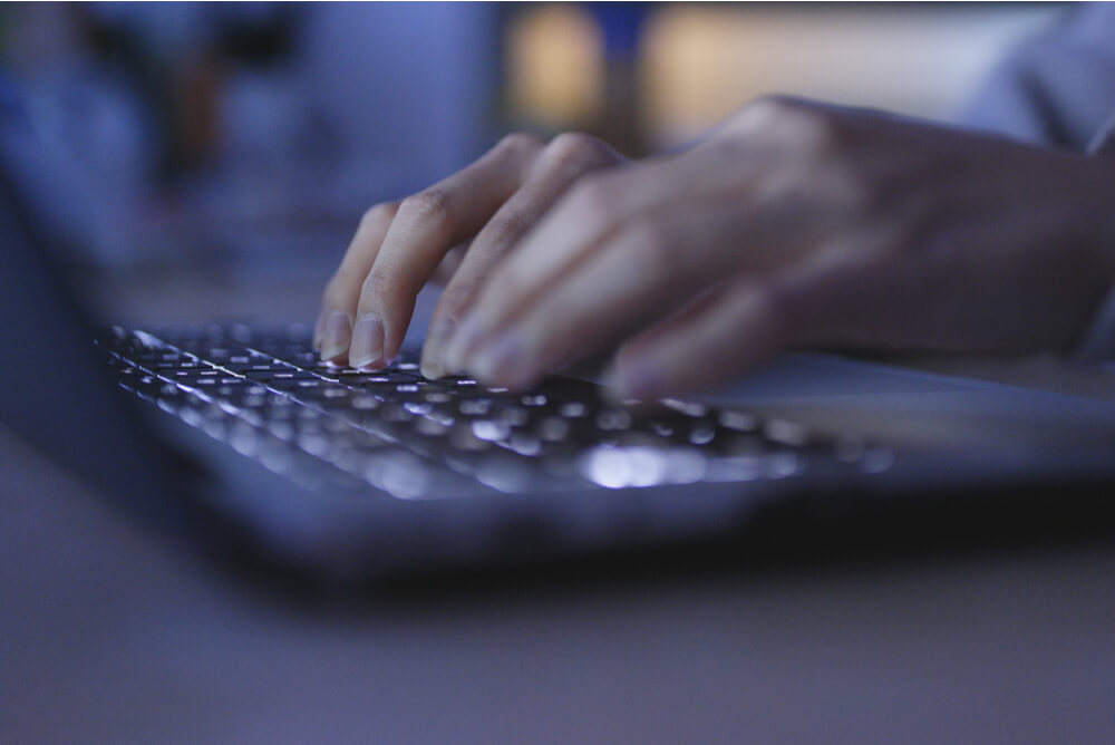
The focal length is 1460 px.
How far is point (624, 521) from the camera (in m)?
0.25
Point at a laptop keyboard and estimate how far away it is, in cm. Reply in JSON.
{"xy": [449, 419], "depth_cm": 29.1}
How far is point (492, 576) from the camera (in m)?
0.25
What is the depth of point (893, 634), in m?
0.25
